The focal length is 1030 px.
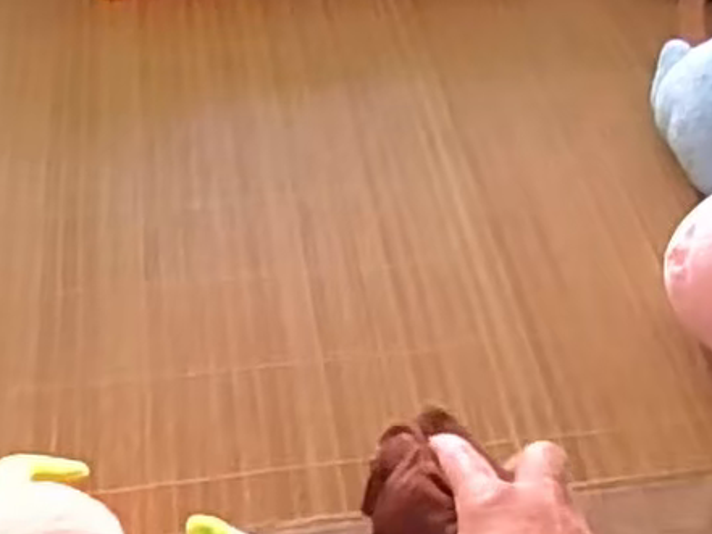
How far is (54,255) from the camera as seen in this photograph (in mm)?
686

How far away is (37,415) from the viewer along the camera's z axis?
0.61 metres

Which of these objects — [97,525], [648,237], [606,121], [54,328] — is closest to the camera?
[97,525]

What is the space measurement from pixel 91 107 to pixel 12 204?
0.12 meters

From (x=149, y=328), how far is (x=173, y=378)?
41 mm

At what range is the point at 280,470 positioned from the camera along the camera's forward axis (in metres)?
0.59

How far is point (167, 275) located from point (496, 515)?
305mm

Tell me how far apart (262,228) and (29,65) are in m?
0.26

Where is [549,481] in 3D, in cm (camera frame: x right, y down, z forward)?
(9.1, 10.0, 49.0)

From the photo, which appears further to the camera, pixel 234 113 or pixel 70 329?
pixel 234 113

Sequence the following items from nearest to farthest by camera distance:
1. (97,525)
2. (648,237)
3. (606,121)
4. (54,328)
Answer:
(97,525)
(54,328)
(648,237)
(606,121)

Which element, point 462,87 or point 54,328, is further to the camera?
point 462,87

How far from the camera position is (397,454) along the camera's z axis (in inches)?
19.70

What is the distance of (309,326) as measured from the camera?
66.1 centimetres

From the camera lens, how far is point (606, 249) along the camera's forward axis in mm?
713

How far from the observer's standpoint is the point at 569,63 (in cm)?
85.2

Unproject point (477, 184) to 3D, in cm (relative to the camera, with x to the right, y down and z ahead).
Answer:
(8.9, -6.1, 75.4)

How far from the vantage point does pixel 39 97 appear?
79.5cm

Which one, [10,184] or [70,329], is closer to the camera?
[70,329]

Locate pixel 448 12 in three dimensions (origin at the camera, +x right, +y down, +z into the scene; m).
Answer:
(0.081, -0.226, 0.901)

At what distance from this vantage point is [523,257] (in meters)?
0.71

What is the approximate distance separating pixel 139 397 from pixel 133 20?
1.280 feet

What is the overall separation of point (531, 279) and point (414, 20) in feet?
0.99
